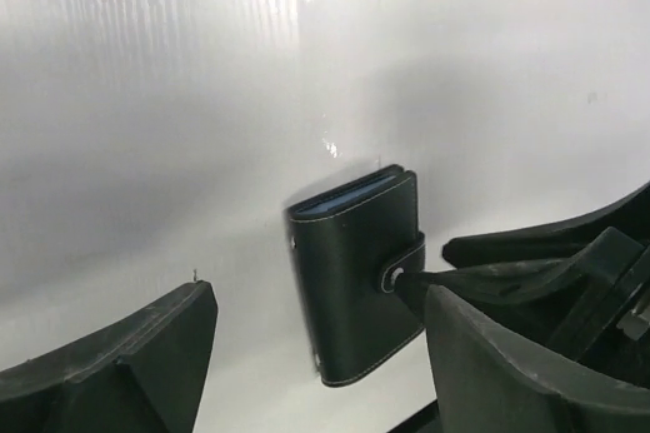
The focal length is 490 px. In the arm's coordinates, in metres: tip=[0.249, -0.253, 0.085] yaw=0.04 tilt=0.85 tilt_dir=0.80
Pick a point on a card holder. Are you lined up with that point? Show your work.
Card holder: pixel (353, 277)
Spot straight below the gripper: (202, 222)
Gap right in the picture ≈ 0.071 m
Gap up in the picture ≈ -0.039 m
Picture right, in the arm's axes = (cos(yaw), sin(yaw)) = (cos(0.04), sin(0.04)) = (0.999, 0.040)
Picture up, in the arm's axes = (-sin(yaw), cos(yaw)) = (-0.040, 0.999)
Move = gap right × picture right + gap up × picture up = 0.071 × (0.999, 0.040) + (-0.039) × (-0.040, 0.999) = (0.072, -0.036) m
Target = tip + move = (0.249, -0.253) + (0.072, -0.036) = (0.321, -0.289) m
Distance to move = √(0.072² + (-0.036)²) = 0.080 m
Lined up (within 0.02 m)? 0.080 ≥ 0.02, so no
